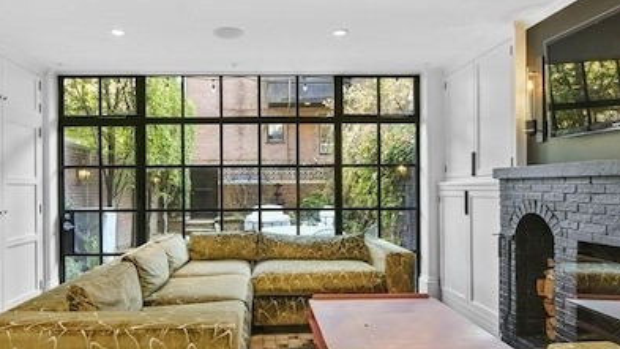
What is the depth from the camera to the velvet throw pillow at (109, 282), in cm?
239.1
